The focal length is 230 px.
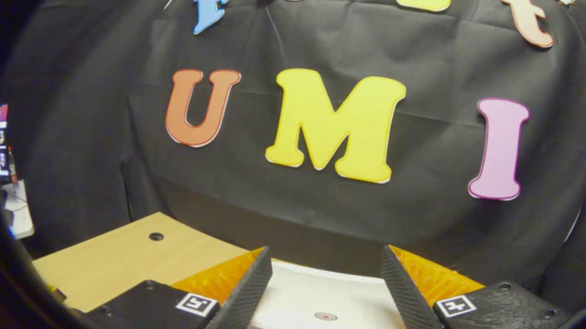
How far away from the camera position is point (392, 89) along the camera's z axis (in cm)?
50.2

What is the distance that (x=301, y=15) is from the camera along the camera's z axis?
0.561 metres

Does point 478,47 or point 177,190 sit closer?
point 478,47

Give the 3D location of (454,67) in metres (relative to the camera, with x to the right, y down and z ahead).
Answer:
(0.418, -0.293, 0.434)

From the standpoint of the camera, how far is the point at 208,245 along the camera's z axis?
2.326ft

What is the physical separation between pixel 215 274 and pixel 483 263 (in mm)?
750

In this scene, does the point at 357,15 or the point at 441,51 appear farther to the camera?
the point at 357,15

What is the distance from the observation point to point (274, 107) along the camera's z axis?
62.0 centimetres

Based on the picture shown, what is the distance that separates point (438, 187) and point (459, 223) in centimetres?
14.0

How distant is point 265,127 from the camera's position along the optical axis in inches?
25.21

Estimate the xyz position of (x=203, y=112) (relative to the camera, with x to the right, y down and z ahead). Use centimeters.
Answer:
(-30.7, -19.1, 70.4)

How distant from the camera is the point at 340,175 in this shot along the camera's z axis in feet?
1.916

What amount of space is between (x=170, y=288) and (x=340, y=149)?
0.539 meters

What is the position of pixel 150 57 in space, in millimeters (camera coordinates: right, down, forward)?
(-651, -499, 733)

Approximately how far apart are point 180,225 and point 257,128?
21.57 inches

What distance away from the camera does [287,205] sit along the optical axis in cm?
64.7

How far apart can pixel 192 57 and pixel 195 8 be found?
30.2 centimetres

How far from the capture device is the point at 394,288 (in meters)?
0.107

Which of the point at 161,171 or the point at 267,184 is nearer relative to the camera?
the point at 267,184

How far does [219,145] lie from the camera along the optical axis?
695 millimetres

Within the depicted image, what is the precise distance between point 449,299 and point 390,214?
20.80 inches
